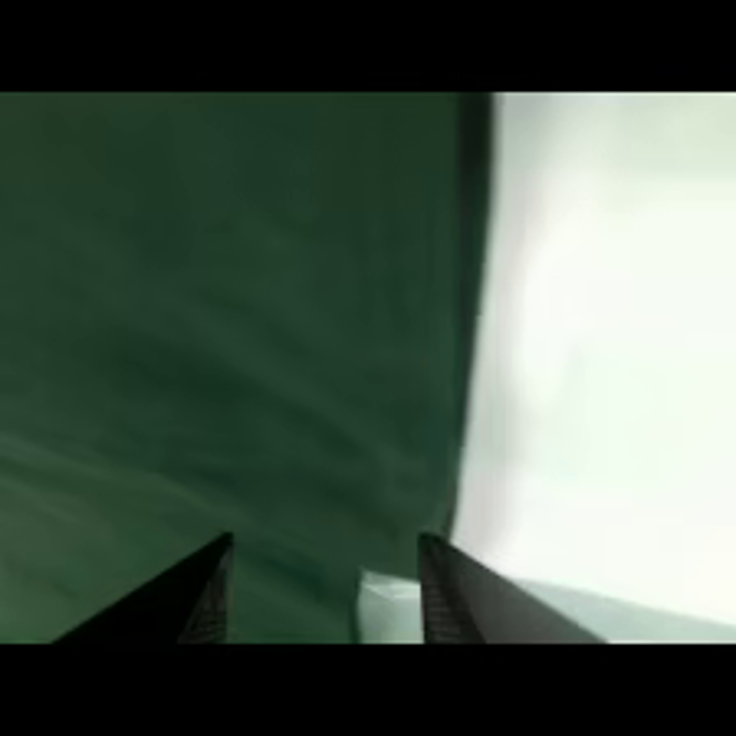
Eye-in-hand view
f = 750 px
Looking through the camera, the surface at column 731, row 274 is about 16.1 cm away.
The vector from the surface at column 731, row 274 to the surface at column 455, row 583 has a length of 8.8 cm.
The surface at column 264, row 402 is at a depth of 23.4 cm.
The surface at column 455, row 583 lies at roughly 16.3 cm from the camera.
